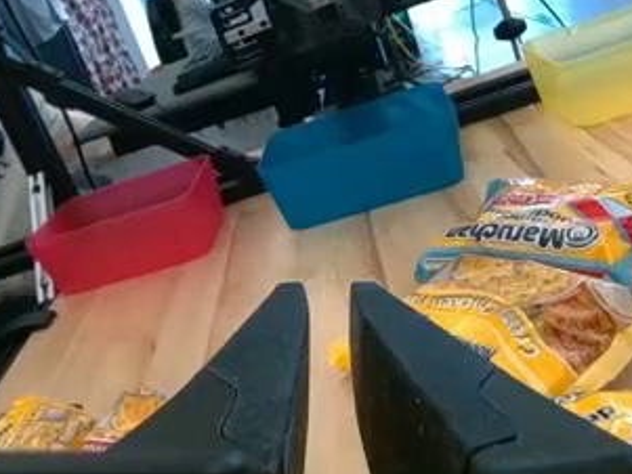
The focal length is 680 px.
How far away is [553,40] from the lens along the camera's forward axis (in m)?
0.709

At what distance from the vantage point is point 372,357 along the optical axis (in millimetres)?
92

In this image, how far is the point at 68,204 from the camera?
754 millimetres

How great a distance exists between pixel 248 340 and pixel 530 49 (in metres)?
0.672

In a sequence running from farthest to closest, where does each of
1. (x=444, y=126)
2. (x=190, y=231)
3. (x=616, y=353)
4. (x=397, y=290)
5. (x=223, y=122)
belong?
1. (x=223, y=122)
2. (x=190, y=231)
3. (x=444, y=126)
4. (x=397, y=290)
5. (x=616, y=353)

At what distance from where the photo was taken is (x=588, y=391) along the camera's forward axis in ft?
1.021

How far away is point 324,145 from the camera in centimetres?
66.7

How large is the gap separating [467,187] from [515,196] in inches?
6.23

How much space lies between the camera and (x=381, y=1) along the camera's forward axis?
0.577m

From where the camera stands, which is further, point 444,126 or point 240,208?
point 240,208

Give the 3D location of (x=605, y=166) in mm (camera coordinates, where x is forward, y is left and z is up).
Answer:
(550, -227, 56)

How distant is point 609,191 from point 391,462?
1.269 feet

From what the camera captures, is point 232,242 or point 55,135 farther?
point 55,135

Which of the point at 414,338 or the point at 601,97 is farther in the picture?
the point at 601,97

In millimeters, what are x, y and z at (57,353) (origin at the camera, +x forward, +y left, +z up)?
(575, 220, -99)

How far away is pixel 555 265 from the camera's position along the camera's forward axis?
14.99 inches

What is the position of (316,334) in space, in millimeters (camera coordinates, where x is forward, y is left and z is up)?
(471, 1, -66)

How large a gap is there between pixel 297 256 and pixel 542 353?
0.973ft

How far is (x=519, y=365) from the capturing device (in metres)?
0.324

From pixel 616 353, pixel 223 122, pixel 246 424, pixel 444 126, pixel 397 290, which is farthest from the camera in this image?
pixel 223 122

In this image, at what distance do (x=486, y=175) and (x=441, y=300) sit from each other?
259mm

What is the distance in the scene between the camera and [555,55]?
708mm

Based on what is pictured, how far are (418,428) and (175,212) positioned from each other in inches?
22.72
